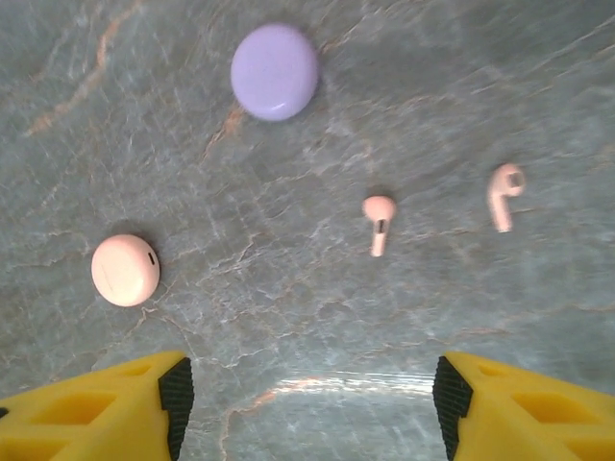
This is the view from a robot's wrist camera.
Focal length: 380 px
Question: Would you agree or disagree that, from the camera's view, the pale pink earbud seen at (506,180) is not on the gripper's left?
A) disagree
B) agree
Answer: B

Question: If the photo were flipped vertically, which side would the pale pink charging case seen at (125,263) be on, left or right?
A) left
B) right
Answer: A

